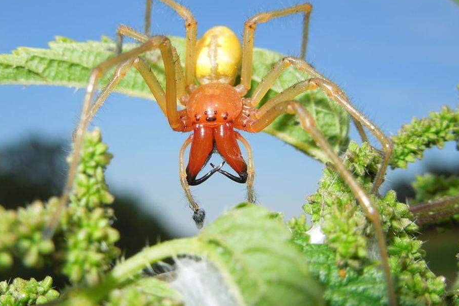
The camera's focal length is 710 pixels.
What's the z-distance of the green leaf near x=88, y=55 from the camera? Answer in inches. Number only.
2.0

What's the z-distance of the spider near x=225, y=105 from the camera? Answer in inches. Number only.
2.1

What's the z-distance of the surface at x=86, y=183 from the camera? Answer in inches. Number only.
1.1

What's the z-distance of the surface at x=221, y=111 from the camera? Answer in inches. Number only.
2.1

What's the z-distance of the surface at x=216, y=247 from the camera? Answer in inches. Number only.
1.1

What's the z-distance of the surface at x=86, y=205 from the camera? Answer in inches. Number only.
1.1

